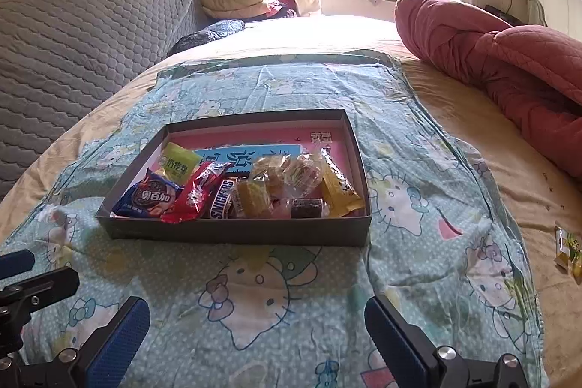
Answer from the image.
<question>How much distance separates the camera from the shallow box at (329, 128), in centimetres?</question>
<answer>Approx. 37.3 centimetres.</answer>
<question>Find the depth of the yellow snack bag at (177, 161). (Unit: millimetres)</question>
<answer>Approx. 315 millimetres.</answer>
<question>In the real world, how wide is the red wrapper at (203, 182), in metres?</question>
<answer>Approx. 0.029 metres.</answer>
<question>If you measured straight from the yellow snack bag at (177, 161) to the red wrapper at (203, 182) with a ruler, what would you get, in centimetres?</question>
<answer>Approx. 7.1 centimetres.</answer>
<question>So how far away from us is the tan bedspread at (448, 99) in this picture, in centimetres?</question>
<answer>Approx. 42.3 centimetres.</answer>
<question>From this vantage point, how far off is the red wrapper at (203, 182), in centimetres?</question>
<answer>Approx. 27.2 centimetres.</answer>
